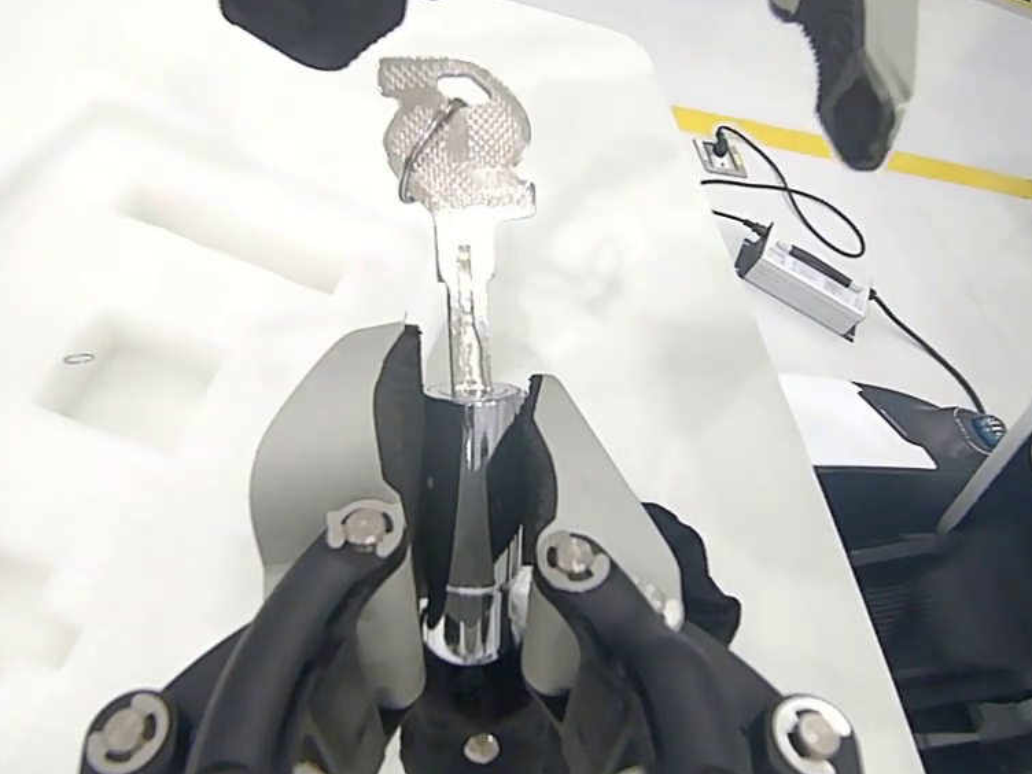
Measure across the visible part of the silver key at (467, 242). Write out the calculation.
Real span ~ 6.4 cm
Edge pixels: (450, 59), (482, 393)
Span in pixels = sqrt((482 - 450)**2 + (393 - 59)**2) = 336 px
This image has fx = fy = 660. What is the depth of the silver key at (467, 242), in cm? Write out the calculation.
Distance = focal length * real span / span in pixels = 660 * 6.4 / 336 = 12.6 cm
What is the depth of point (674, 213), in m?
0.458
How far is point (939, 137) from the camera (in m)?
2.057
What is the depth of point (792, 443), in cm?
36.6
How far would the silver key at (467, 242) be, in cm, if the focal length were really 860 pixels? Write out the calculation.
Distance = focal length * real span / span in pixels = 860 * 6.4 / 336 = 16.4 cm
